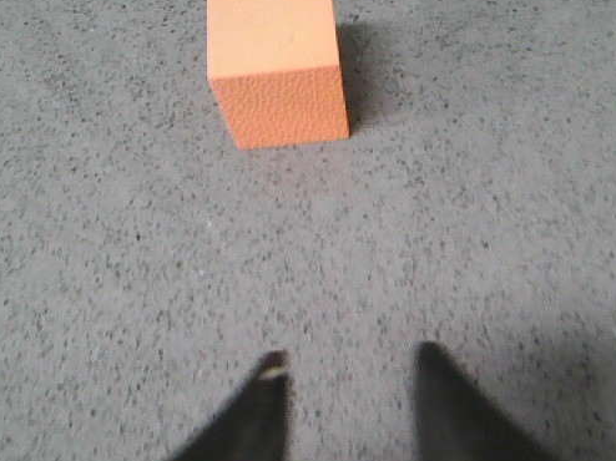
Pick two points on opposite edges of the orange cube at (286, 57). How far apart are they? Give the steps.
Real size ≈ 5.9 cm
Edges: (208, 67), (337, 51)
Size in the image = √((337 - 208)² + (67 - 51)²) = 130 px
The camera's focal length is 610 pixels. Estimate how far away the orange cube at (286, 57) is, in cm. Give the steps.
Distance = focal length · real size / size in the image = 610 · 5.9 / 130 = 27.7 cm
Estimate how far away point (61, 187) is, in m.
0.323
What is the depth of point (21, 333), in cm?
28.9
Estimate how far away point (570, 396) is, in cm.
26.3
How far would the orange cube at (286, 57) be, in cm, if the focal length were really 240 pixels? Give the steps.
Distance = focal length · real size / size in the image = 240 · 5.9 / 130 = 10.9 cm
